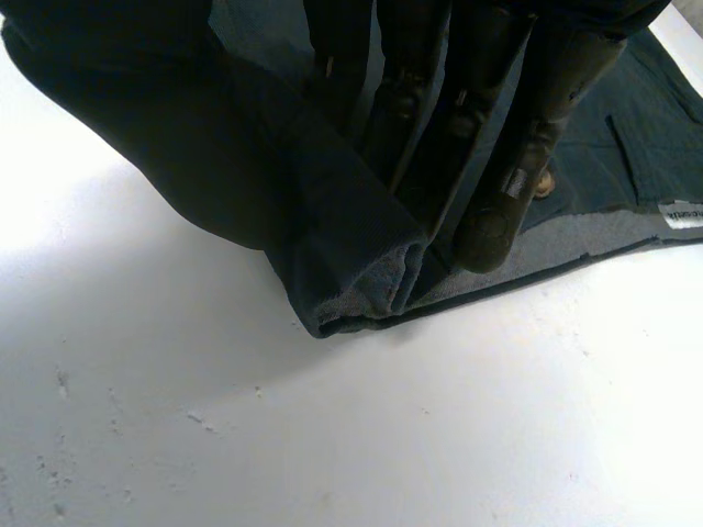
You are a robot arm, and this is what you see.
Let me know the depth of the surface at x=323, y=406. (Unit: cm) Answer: 12.7 cm
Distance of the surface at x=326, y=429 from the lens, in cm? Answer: 12.4 cm
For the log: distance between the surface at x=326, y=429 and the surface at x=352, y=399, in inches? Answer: 0.5 in
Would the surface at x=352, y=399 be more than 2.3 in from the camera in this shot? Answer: yes
